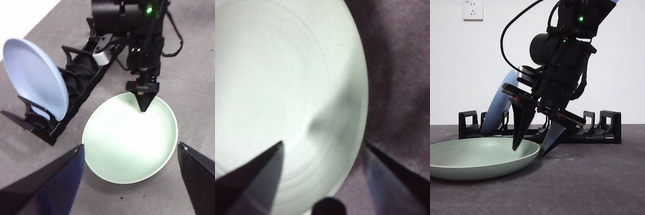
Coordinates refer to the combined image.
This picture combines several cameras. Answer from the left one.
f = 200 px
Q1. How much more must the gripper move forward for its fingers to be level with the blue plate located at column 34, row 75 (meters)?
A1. 0.355

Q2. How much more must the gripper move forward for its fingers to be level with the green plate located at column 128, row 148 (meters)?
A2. 0.255

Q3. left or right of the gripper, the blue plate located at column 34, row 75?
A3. left

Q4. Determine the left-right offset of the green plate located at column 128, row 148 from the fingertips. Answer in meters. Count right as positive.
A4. -0.007

